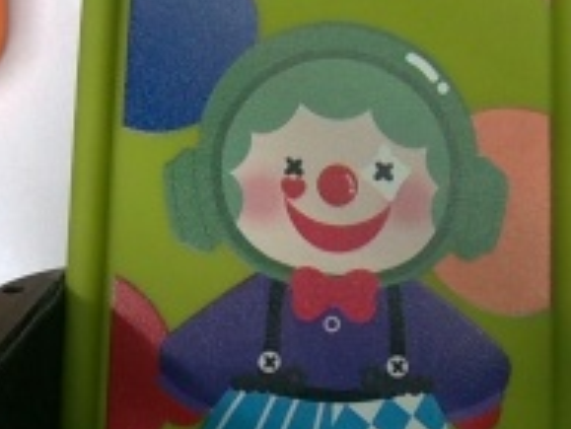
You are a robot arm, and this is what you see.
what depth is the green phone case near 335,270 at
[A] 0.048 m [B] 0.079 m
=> [B] 0.079 m
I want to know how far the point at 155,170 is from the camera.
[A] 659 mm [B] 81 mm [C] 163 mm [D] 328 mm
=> [B] 81 mm
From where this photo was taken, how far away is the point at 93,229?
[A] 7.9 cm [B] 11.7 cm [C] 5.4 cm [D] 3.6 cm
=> [A] 7.9 cm
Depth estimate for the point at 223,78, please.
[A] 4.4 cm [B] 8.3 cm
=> [B] 8.3 cm
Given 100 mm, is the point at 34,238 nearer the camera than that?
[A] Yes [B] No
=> [B] No
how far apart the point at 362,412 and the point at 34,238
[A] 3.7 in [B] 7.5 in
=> [A] 3.7 in
